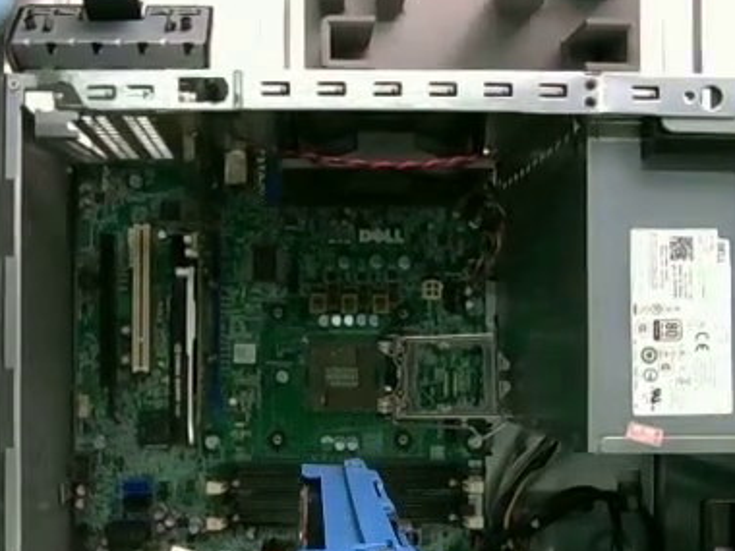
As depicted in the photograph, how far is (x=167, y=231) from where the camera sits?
0.447 m

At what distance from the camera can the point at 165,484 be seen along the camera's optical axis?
0.434 meters

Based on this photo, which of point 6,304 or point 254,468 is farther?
point 254,468

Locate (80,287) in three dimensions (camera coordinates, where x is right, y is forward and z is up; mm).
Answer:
(-169, 439, -7)

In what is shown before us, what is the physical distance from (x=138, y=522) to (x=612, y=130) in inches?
12.75

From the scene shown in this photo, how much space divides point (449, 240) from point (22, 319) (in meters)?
0.253

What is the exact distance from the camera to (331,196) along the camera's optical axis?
37.9 cm

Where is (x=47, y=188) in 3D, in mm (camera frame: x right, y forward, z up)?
(-169, 396, 46)

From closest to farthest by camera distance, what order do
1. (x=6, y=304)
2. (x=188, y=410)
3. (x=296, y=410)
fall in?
(x=6, y=304) < (x=188, y=410) < (x=296, y=410)

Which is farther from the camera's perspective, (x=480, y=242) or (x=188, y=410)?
(x=480, y=242)

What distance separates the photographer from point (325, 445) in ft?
1.462

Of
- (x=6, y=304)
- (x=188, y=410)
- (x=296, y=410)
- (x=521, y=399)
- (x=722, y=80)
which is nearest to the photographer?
(x=6, y=304)

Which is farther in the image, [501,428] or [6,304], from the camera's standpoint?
[501,428]

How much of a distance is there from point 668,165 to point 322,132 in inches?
5.73

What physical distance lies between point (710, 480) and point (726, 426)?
3.94 inches

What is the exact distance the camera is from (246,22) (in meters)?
0.479

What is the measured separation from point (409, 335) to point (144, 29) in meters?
0.221

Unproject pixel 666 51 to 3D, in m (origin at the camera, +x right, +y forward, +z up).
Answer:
(0.186, 0.504, 0.139)

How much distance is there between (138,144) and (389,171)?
0.520ft

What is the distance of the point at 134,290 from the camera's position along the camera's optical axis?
43.1 centimetres

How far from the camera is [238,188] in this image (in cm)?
45.5

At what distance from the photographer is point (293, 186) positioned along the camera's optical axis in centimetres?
35.2

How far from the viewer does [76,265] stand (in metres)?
0.439
